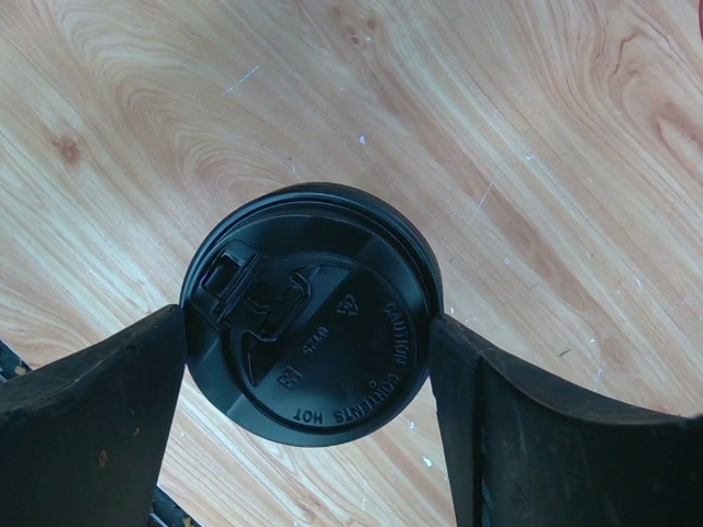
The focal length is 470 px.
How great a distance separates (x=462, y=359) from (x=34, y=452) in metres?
0.08

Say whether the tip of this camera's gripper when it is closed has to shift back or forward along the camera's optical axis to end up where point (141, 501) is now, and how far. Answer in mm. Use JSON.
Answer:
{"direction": "back", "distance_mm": 41}

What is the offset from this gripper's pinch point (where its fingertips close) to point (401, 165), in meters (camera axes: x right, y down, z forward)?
(0.041, -0.070, 0.107)

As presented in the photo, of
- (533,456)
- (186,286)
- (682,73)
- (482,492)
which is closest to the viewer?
(533,456)

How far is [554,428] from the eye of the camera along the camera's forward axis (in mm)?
66

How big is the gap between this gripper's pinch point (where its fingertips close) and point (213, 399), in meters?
0.04

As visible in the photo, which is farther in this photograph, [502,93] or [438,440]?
[438,440]

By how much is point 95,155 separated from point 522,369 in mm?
248

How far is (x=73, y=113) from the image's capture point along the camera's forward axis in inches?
9.72

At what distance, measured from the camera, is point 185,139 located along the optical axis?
25.1 centimetres

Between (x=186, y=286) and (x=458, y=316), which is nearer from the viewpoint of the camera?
(x=186, y=286)

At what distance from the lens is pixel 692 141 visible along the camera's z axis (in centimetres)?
25.7

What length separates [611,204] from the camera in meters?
0.26

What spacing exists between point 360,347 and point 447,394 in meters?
0.03

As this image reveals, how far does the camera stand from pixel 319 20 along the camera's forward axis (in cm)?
24.1

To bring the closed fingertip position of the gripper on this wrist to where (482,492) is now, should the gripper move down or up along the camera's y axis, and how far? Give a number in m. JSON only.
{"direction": "down", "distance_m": 0.029}

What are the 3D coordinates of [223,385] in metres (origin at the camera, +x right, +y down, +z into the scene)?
(-0.041, 0.039, 0.148)

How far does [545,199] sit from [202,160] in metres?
0.19

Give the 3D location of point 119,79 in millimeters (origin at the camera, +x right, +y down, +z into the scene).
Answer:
(-125, -99, 244)

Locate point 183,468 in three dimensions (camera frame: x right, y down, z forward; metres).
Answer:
(-0.105, 0.128, 0.288)

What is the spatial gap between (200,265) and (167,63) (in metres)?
0.15

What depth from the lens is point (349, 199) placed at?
5.64 inches

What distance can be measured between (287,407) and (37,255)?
203 mm

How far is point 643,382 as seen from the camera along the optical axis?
282 mm

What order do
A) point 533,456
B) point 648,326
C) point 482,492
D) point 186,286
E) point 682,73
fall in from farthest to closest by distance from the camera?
point 648,326 > point 682,73 > point 186,286 > point 482,492 > point 533,456

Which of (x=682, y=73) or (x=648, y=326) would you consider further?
(x=648, y=326)

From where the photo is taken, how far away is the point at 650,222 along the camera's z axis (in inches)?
10.41
